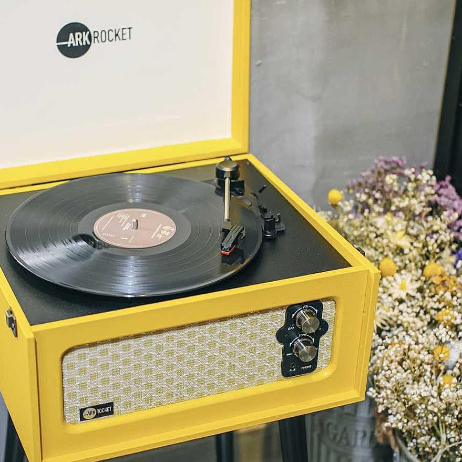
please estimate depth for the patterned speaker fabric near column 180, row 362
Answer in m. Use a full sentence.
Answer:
The distance between the lens and the patterned speaker fabric near column 180, row 362 is 1.52 metres.
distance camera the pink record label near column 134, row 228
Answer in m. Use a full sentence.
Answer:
The estimated depth of the pink record label near column 134, row 228 from the camera is 1.59 metres.
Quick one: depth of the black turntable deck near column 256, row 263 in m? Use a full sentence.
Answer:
From where the picture was taken, the black turntable deck near column 256, row 263 is about 1.55 metres away.
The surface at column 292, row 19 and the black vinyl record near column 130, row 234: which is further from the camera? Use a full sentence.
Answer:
Of the surface at column 292, row 19 and the black vinyl record near column 130, row 234, the more distant from the viewpoint is the surface at column 292, row 19.
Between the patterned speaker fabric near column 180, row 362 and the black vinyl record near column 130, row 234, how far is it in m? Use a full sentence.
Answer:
The distance of the black vinyl record near column 130, row 234 from the patterned speaker fabric near column 180, row 362 is about 0.17 metres.
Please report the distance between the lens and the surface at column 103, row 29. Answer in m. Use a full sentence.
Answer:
Along the camera's viewing axis, the surface at column 103, row 29 is 1.73 metres out.
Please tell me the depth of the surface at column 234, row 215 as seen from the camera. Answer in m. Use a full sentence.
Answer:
In this image, the depth of the surface at column 234, row 215 is roughly 1.63 metres.
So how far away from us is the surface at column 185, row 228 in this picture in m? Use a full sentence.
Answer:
The distance between the lens and the surface at column 185, row 228 is 1.60 metres.
